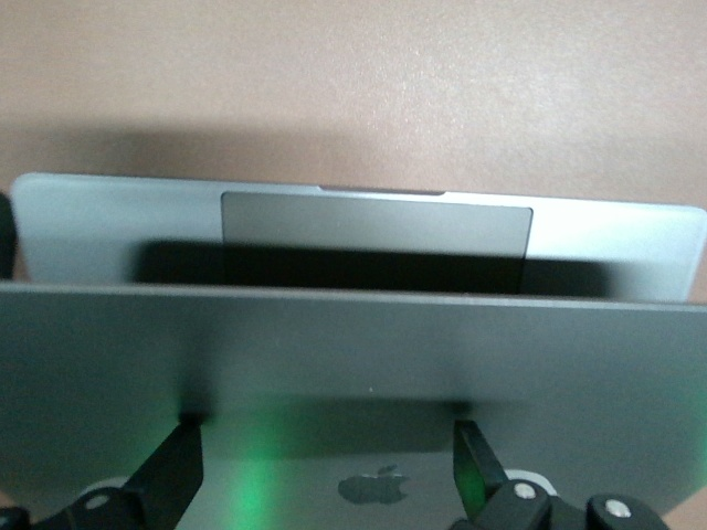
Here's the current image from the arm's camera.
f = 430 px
Relative to the gripper, how far over to the left or right is the laptop at (333,392)? Report lengths in inches. Return JSON. Positive means right.

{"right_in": 0.1}

In its own camera frame, must the tool tip rise or drop to point straight at the laptop at (333,392)? Return JSON.

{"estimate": "up"}

